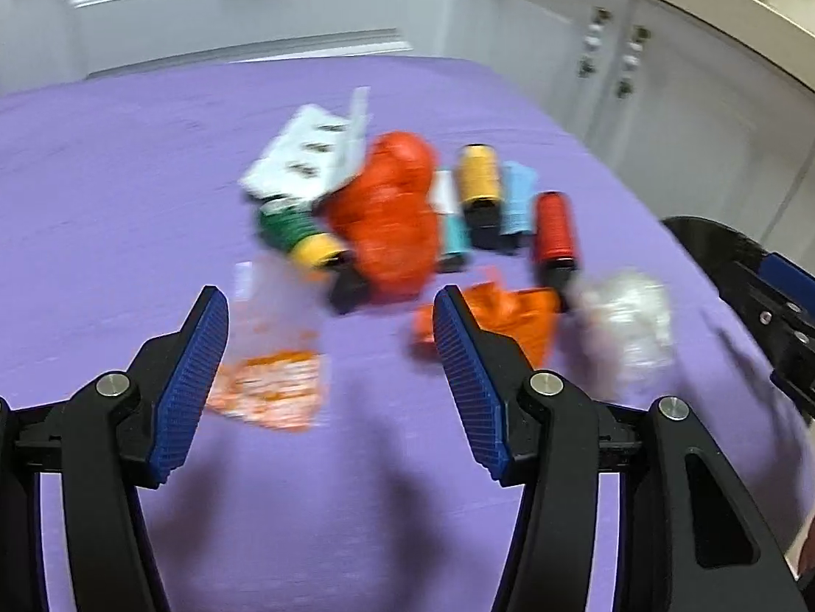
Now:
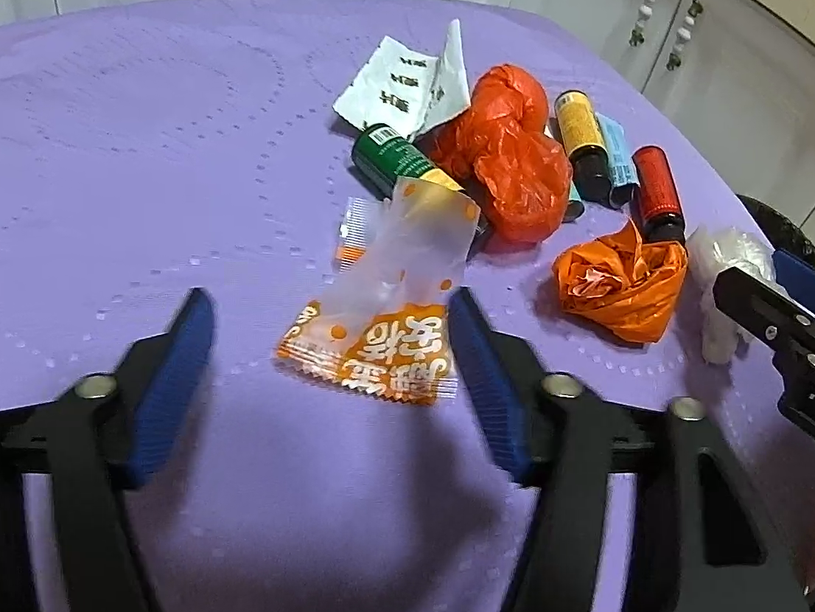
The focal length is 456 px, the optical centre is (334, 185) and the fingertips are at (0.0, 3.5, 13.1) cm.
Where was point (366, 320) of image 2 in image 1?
[243, 363]
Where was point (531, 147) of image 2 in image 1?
[403, 210]
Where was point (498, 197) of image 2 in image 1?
[370, 257]
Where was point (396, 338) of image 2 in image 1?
[269, 377]
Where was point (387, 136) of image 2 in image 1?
[281, 206]
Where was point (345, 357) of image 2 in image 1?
[229, 391]
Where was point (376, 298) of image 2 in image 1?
[247, 347]
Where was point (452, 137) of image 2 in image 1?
[338, 204]
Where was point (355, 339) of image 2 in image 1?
[234, 378]
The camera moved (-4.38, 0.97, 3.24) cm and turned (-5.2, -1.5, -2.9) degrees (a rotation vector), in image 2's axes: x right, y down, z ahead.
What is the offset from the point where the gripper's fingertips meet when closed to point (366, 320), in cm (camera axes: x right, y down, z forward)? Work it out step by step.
Same point in image 1: (243, 363)
Lens distortion: too large to triangulate
Estimated depth ≈ 13.3 cm
Right of the camera ≈ 1.0 cm
Down from the camera ≈ 4.1 cm
Offset = (right, down, depth) − fingertips = (1.0, 4.1, 13.3) − (0.0, 3.5, 13.1) = (1.0, 0.6, 0.2) cm
Would closing now pinch that exact spot? yes
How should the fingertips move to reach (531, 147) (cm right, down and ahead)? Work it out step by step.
Same point in image 1: (403, 210)
Lens distortion: too large to triangulate
Estimated depth ≈ 18.1 cm
Right of the camera ≈ 8.4 cm
Down from the camera ≈ -1.6 cm
Offset = (right, down, depth) − fingertips = (8.4, -1.6, 18.1) − (0.0, 3.5, 13.1) = (8.4, -5.1, 5.0) cm
Would closing now pinch that exact spot? no
